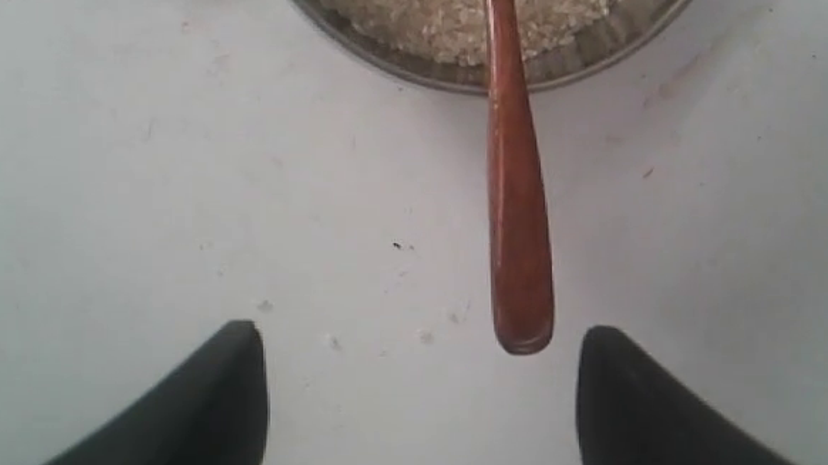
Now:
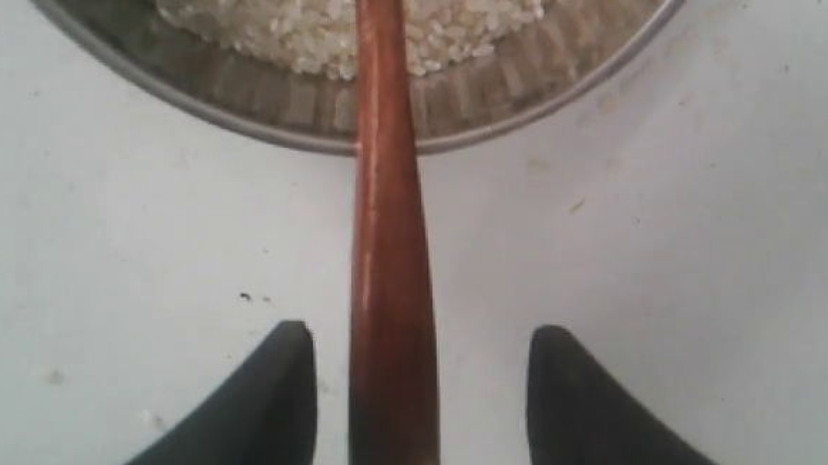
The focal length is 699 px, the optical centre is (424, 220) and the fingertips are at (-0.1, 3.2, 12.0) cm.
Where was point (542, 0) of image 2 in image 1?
[607, 3]
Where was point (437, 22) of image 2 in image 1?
[533, 22]
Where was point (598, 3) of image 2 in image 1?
[646, 1]
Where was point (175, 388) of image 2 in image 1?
[347, 318]
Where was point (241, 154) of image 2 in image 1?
[399, 131]
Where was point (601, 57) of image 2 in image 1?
[648, 28]
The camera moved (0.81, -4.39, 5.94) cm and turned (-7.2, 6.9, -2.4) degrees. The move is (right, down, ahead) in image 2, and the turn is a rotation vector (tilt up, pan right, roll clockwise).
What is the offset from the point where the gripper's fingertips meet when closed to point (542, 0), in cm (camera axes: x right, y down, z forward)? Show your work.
Match in image 1: (607, 3)
Lens distortion: small
Corrected for the turn = (607, 3) rotated by (7.2, -6.9, 2.4) degrees = (537, -84)
Disparity in y = -84 − 0 = -84 px
Pixels from centre = -84 − 220 = -304 px
Depth = (focal length × move down − pixels from centre × move ahead) ÷ disparity = (699 × (-4.39) − (-304) × 5.94) ÷ (-84) = (-3068.61 − (-1805.76)) ÷ (-84) = -1262.85 ÷ (-84) = 15.0 cm
Right of the camera = (x − centre x) × depth ÷ focal length = (542 − 424) × 15.0 ÷ 699 = 2.5 cm
Down from the camera = (y − centre y) × depth ÷ focal length = (0 − 220) × 15.0 ÷ 699 = -4.7 cm
Offset = (right, down, depth) − fingertips = (2.5, -4.7, 15.0) − (-0.1, 3.2, 12.0) = (2.6, -7.9, 3.0) cm
Between the fingers? no
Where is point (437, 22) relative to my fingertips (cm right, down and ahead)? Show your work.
Match in image 1: (533, 22)
Lens distortion: small
Corrected for the turn = (533, 22) rotated by (7.2, -6.9, 2.4) degrees = (461, -71)
Disparity in y = -71 − 22 = -93 px
Pixels from centre = -71 − 220 = -291 px
Depth = (focal length × move down − pixels from centre × move ahead) ÷ disparity = (699 × (-4.39) − (-291) × 5.94) ÷ (-93) = (-3068.61 − (-1728.54)) ÷ (-93) = -1340.07 ÷ (-93) = 14.4 cm
Right of the camera = (x − centre x) × depth ÷ focal length = (437 − 424) × 14.4 ÷ 699 = 0.3 cm
Down from the camera = (y − centre y) × depth ÷ focal length = (22 − 220) × 14.4 ÷ 699 = -4.1 cm
Offset = (right, down, depth) − fingertips = (0.3, -4.1, 14.4) − (-0.1, 3.2, 12.0) = (0.4, -7.3, 2.4) cm
Between the fingers? no
